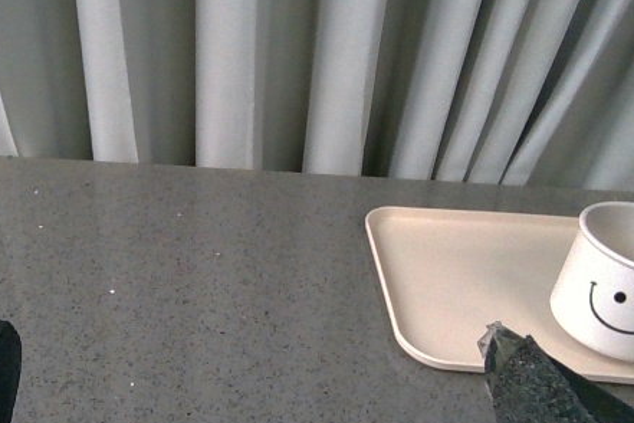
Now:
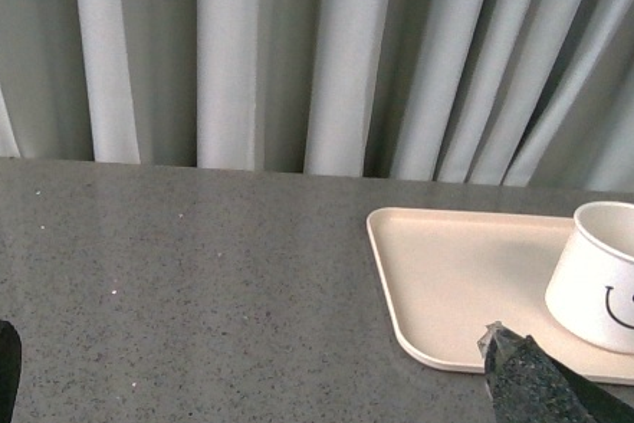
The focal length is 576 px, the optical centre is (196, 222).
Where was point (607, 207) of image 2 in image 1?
[612, 208]
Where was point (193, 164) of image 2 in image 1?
[191, 163]
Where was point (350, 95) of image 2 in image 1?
[348, 94]
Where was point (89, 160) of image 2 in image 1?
[88, 159]
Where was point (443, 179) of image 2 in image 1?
[442, 178]
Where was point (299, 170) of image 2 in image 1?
[298, 169]
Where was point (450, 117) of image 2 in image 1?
[449, 116]
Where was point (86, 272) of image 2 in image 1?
[85, 272]
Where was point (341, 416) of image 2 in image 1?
[340, 416]
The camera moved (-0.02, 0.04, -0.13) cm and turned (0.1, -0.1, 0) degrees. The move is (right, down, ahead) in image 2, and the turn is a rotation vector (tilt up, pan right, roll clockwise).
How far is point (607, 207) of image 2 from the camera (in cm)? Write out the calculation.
Same point in image 1: (612, 208)
Lens distortion: small
Corrected for the turn = (612, 208) rotated by (-0.1, 0.1, 0) degrees = (614, 209)
Parallax in x = 614 − 607 = 7 px, too small to triangulate
Depth ≈ 43.6 cm
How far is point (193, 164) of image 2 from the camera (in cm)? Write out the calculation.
Same point in image 1: (191, 163)
Lens distortion: small
Corrected for the turn = (191, 163) rotated by (-0.1, 0.1, 0) degrees = (192, 164)
Parallax in x = 192 − 193 = -1 px, too small to triangulate
Depth ≈ 74.0 cm
